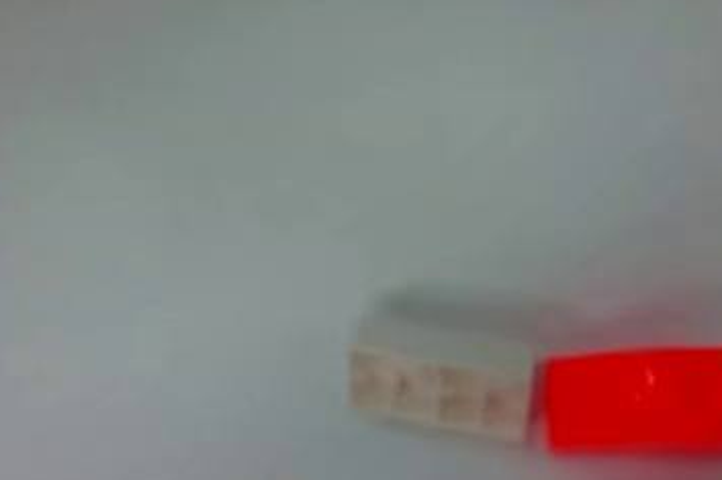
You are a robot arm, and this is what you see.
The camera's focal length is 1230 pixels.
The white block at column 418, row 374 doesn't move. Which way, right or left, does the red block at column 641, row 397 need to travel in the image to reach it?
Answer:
Left
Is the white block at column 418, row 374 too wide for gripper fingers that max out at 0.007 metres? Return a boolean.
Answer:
True
